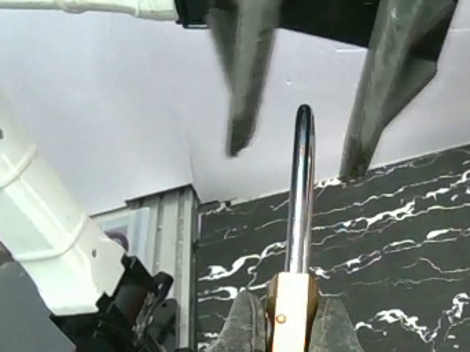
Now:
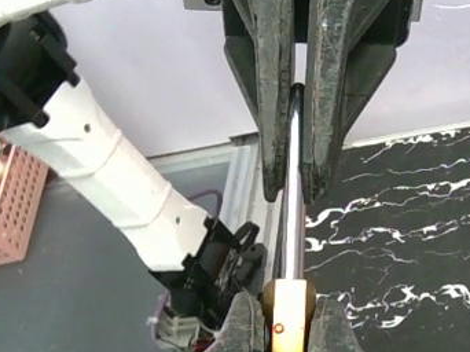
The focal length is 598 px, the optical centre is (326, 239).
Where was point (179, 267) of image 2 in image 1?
[92, 308]
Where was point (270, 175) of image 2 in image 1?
moved
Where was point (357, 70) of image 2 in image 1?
moved
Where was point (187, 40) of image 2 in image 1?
[78, 92]
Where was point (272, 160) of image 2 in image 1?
moved
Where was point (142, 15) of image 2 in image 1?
[28, 65]
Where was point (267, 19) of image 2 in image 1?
moved
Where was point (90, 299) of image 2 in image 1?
out of view
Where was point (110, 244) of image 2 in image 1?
out of view
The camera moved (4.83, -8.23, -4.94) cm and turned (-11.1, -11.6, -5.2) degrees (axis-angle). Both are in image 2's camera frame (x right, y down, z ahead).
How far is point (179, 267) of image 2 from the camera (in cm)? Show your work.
Match in image 1: (92, 308)
Lens distortion: small
Corrected for the turn = (92, 308) rotated by (11.1, 11.6, 5.2) degrees = (223, 176)
Shift in y = 176 − 267 = -91 px
Pixels from centre = 176 − 239 = -63 px
Depth = (focal length × move down − pixels from centre × move ahead) / shift = (598 × (-8.23) − (-63) × (-4.94)) / (-91) = (-4921.54 − 311.22) / (-91) = -5232.76 / (-91) = 57.5 cm
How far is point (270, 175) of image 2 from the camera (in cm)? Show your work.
Match in image 1: it moved, so can't triangulate
Depth ≈ 14.3 cm
